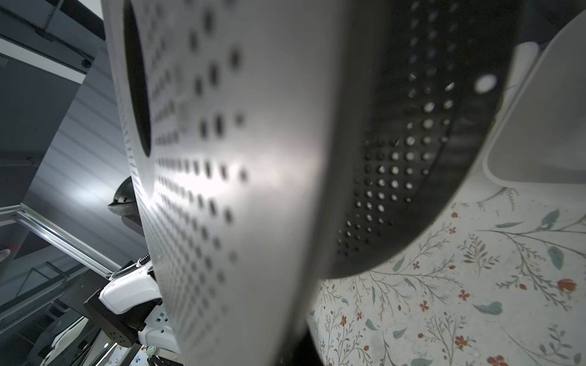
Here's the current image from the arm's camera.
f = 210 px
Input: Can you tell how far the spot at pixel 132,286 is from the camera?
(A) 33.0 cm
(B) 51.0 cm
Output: (A)
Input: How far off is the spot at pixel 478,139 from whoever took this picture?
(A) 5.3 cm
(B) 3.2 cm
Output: (A)
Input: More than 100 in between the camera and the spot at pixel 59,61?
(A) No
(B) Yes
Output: (A)
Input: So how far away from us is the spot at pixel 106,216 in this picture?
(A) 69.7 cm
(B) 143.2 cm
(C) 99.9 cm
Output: (A)
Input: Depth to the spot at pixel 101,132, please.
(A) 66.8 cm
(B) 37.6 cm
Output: (A)
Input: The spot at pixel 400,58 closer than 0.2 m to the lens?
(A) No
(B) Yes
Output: (B)
